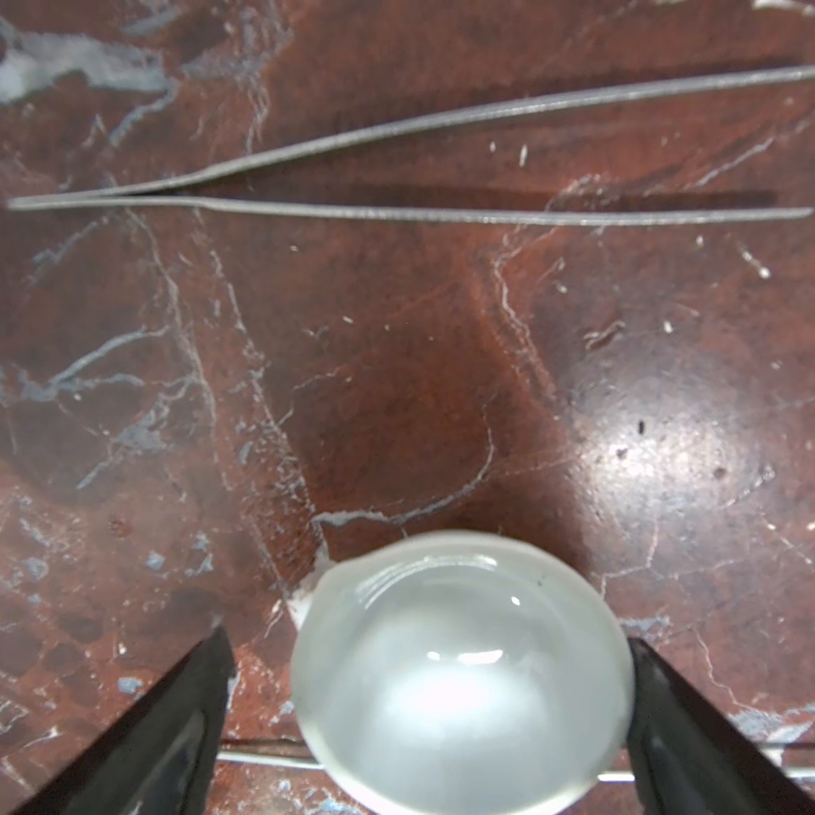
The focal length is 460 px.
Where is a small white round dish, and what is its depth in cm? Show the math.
Location: (459, 678)
Opposite edges: (290, 672), (634, 672)
Size in the image = 634 − 290 = 344 px
Physical size ≈ 6.6 cm
Depth = focal length × physical size / size in the image = 460 × 6.6 / 344 = 8.8 cm
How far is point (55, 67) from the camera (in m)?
0.08
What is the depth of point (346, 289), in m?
0.09
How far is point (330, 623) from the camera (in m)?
0.09
